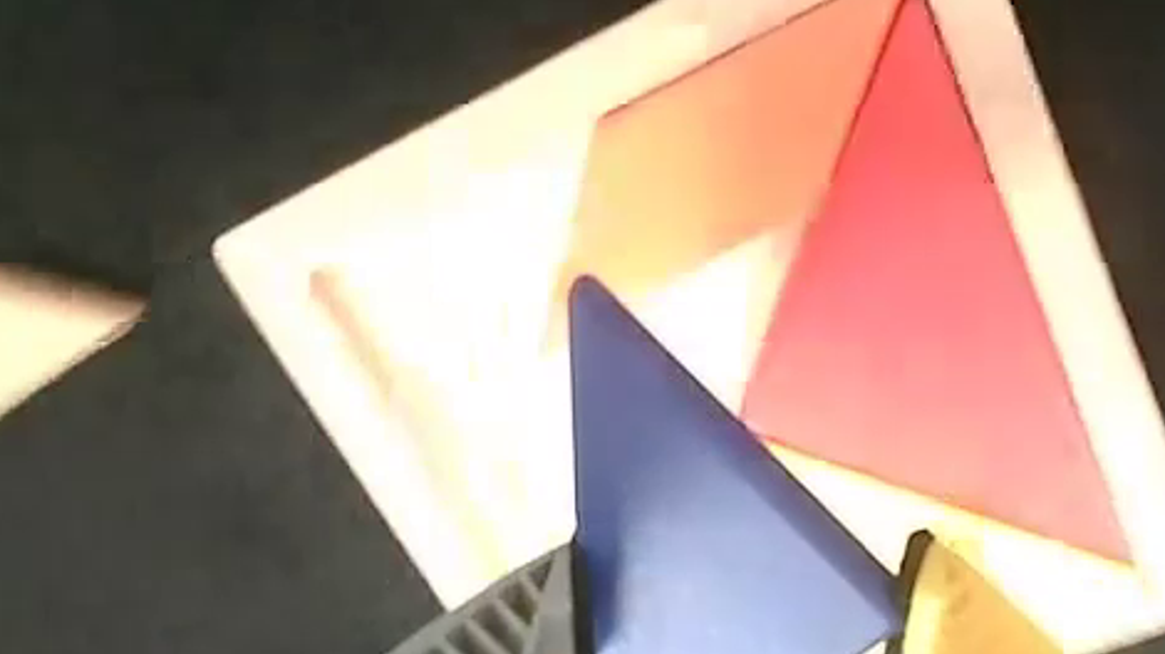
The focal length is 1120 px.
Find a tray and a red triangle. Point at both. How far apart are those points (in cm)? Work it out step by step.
Tray: pixel (583, 95), depth ≈ 16.4 cm
Red triangle: pixel (930, 320), depth ≈ 17.2 cm
Gap in the image plane ≈ 6.1 cm
Depth gap = 17.2 - 16.4 = 0.8 cm
Straight-line distance = sqrt(gap in the image plane^2 + depth gap^2) = sqrt(6.1^2 + 0.8^2) = 6.2 cm
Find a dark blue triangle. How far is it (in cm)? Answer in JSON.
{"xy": [695, 571], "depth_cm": 12.1}
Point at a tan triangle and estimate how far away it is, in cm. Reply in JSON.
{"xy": [3, 320], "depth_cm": 18.7}
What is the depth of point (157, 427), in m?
0.200
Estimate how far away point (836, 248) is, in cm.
16.9
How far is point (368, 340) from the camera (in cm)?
18.6
